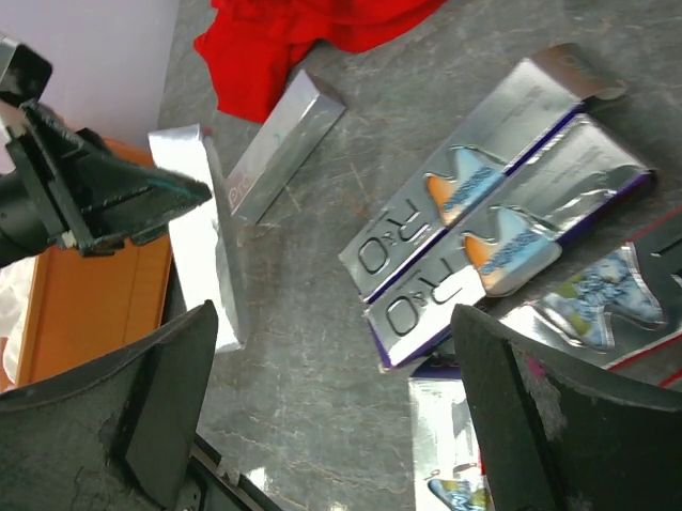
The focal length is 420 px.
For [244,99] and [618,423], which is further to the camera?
[244,99]

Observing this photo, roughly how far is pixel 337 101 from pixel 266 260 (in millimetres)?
182

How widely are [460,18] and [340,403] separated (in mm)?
334

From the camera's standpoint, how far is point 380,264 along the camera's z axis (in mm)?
307

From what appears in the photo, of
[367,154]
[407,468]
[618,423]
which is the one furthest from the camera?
[367,154]

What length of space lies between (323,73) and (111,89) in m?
0.472

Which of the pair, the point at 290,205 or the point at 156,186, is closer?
the point at 156,186

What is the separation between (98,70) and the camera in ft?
2.251

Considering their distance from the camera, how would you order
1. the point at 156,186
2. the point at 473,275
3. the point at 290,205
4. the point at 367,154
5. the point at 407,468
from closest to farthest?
the point at 473,275 < the point at 156,186 < the point at 407,468 < the point at 367,154 < the point at 290,205

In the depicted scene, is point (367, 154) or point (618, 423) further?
point (367, 154)

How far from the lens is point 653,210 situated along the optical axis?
0.233 metres

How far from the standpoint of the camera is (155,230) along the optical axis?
331 millimetres

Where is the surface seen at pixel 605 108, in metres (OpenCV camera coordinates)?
(0.162, -0.090, 0.254)

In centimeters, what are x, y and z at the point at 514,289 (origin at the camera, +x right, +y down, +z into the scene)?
(10.6, 2.1, 25.5)

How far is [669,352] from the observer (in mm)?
212

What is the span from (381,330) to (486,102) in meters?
0.168

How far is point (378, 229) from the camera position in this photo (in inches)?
12.24

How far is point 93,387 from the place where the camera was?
0.078 meters

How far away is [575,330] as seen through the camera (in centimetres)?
21.6

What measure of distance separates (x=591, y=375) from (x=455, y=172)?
0.208 meters

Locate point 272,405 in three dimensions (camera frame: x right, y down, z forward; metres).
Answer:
(-0.071, 0.154, 0.428)

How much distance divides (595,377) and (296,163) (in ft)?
1.240

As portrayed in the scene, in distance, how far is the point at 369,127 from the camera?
380 millimetres
